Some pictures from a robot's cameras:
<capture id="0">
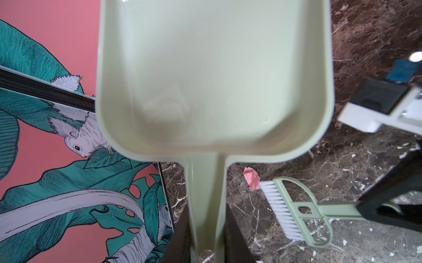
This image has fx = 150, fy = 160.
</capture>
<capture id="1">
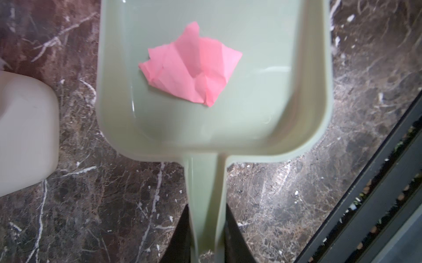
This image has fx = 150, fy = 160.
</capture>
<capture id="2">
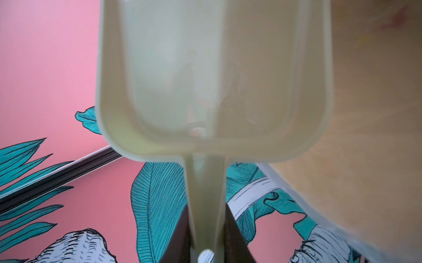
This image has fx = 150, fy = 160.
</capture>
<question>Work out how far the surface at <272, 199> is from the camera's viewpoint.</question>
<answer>about 385 mm</answer>
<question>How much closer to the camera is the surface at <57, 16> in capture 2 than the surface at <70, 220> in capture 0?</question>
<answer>99 mm</answer>
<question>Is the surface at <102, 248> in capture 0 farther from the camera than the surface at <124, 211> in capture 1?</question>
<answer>yes</answer>
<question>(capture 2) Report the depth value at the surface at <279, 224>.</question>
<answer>about 357 mm</answer>
